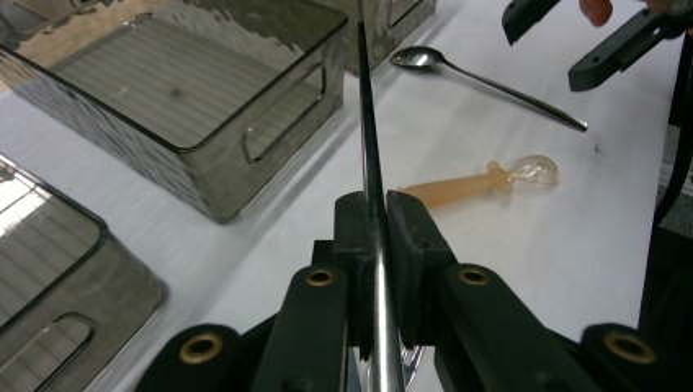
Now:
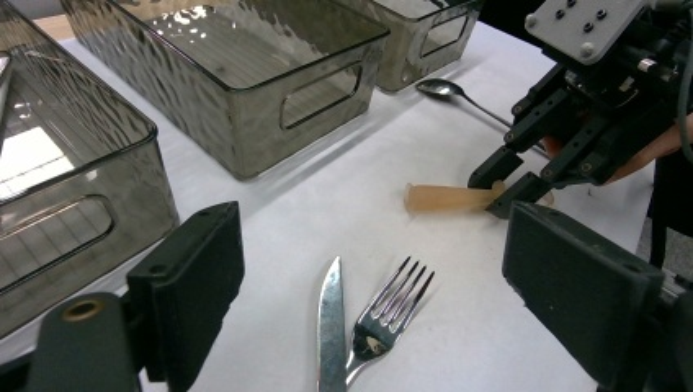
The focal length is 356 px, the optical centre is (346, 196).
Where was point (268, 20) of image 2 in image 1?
[215, 17]
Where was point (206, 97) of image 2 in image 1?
[159, 154]
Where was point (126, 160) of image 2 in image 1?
[84, 271]
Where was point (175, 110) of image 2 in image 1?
[135, 161]
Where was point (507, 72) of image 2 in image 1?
[489, 16]
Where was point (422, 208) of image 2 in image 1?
hidden
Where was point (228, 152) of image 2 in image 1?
[200, 201]
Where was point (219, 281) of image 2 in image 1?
on the gripper
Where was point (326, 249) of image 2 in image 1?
hidden
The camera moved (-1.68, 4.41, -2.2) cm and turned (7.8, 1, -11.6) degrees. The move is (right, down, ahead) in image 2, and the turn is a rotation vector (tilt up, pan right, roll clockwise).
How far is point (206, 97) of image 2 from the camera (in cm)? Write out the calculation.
Match in image 1: (159, 154)
Lens distortion: small
Corrected for the turn = (159, 154) rotated by (-7.8, -1, 11.6) degrees = (161, 165)
Disparity in y = 165 - 97 = 68 px
Pixels from centre = 165 - 196 = -31 px
Depth = (focal length * move down - pixels from centre * move ahead) / disparity = (356 * 4.41 - (-31) * (-2.2)) / 68 = (1569.96 - 68.2) / 68 = 1501.76 / 68 = 22.1 cm
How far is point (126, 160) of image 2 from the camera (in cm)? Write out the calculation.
Match in image 1: (84, 271)
Lens distortion: small
Corrected for the turn = (84, 271) rotated by (-7.8, -1, 11.6) degrees = (51, 266)
Disparity in y = 266 - 160 = 106 px
Pixels from centre = 266 - 196 = 70 px
Depth = (focal length * move down - pixels from centre * move ahead) / disparity = (356 * 4.41 - 70 * (-2.2)) / 106 = (1569.96 - (-154)) / 106 = 1723.96 / 106 = 16.3 cm
